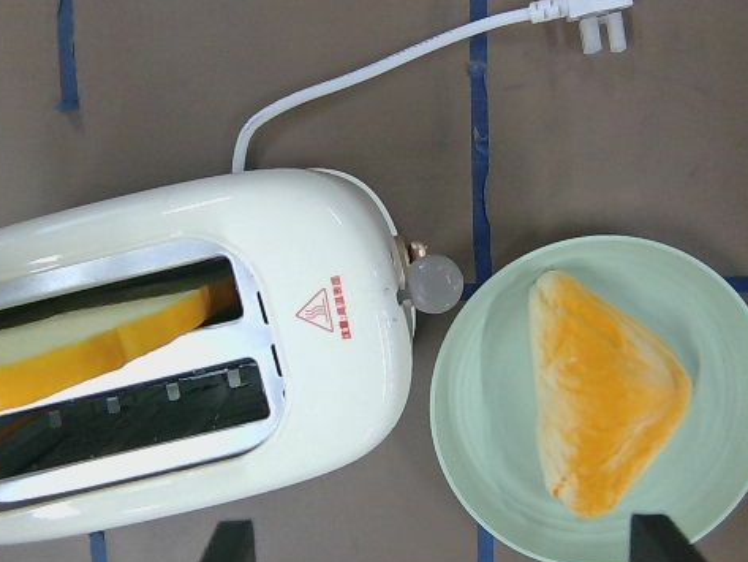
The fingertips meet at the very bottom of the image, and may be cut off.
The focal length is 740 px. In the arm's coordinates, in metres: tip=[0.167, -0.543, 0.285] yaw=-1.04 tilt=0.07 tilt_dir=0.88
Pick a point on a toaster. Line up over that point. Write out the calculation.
Toaster: at (288, 387)
Going straight down, the gripper lands at: (417, 349)
Error right in the picture ≈ -0.053 m
Error up in the picture ≈ 0.009 m (measured parallel to the ground, though from here the point appears below the landing spot)
Picture right, in the arm's axes = (cos(yaw), sin(yaw)) = (cos(-1.04), sin(-1.04)) = (0.506, -0.862)
Picture up, in the arm's axes = (-sin(yaw), cos(yaw)) = (0.862, 0.506)
Move = error right * picture right + error up * picture up = -0.053 * (0.506, -0.862) + 0.009 * (0.862, 0.506) = (-0.019, 0.050) m
Target = tip + move = (0.167, -0.543) + (-0.019, 0.050) = (0.148, -0.493) m
Length of the move = sqrt((-0.019)^2 + 0.050^2) = 0.053 m
Lined up to begin with (within 0.02 m)? 0.053 >= 0.02, so no
